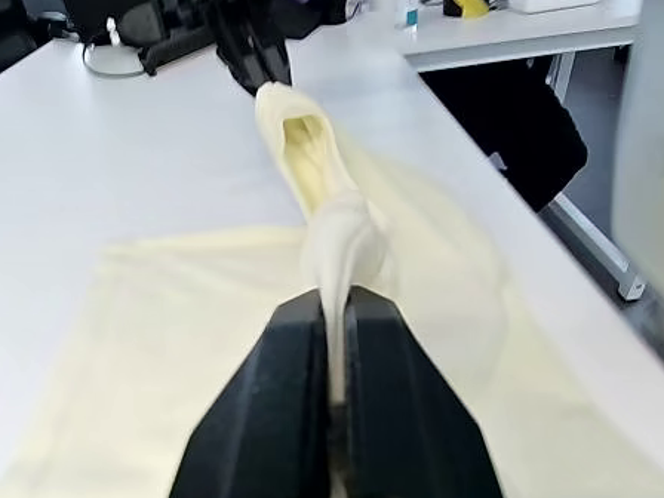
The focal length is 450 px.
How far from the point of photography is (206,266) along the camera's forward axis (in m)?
0.344

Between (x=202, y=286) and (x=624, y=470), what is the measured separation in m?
0.269

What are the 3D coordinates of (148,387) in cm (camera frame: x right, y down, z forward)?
(-10.2, 7.8, 25.3)

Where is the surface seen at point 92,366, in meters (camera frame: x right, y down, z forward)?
(-0.141, 0.070, 0.272)

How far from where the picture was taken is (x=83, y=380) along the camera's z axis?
264 millimetres

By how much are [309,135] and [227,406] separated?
0.108m

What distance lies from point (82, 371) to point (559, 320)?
11.04 inches

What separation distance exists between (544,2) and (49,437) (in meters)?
1.070

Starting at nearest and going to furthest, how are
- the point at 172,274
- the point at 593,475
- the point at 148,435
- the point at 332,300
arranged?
the point at 332,300, the point at 593,475, the point at 148,435, the point at 172,274

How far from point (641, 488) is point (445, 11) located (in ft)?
3.361

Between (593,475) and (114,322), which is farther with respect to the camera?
(114,322)

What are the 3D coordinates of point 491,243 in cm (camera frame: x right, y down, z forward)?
(11.4, -0.4, 31.5)

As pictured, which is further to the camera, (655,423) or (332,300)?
(655,423)

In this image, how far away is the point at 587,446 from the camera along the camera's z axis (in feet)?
0.568

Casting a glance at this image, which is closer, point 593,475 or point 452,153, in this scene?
point 593,475

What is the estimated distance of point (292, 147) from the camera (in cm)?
15.4

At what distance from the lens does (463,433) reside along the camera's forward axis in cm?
5.8

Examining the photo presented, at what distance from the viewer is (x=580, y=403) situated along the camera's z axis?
0.647 ft

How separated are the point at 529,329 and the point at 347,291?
0.637ft

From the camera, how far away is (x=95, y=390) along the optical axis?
10.08 inches

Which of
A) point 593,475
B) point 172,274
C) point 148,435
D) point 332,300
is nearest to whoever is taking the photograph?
point 332,300

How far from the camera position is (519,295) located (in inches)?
10.57

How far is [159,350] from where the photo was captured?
0.906ft
